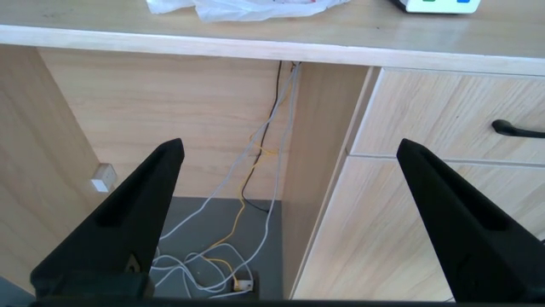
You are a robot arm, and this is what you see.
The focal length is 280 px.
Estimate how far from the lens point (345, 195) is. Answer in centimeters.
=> 47.0cm.
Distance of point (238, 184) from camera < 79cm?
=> No.
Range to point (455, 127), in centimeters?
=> 35.5cm.
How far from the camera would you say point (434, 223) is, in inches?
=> 4.0in.
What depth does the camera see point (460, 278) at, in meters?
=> 0.086m.
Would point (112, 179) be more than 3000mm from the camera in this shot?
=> No.
